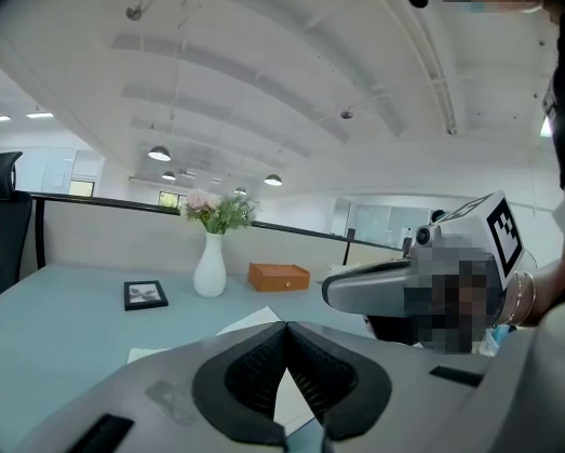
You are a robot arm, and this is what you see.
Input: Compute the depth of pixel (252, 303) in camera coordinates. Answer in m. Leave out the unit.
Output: 0.49
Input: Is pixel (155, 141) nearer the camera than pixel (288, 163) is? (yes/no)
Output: Yes.
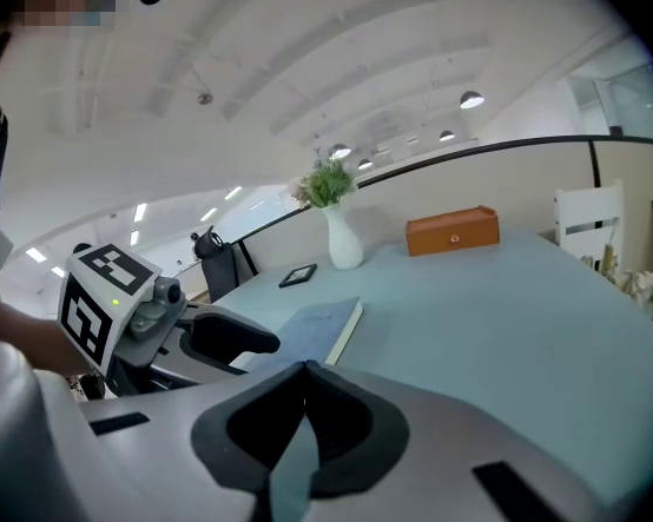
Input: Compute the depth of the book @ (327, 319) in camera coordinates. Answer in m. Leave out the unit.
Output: 0.29
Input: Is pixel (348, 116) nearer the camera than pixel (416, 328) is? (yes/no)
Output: No.
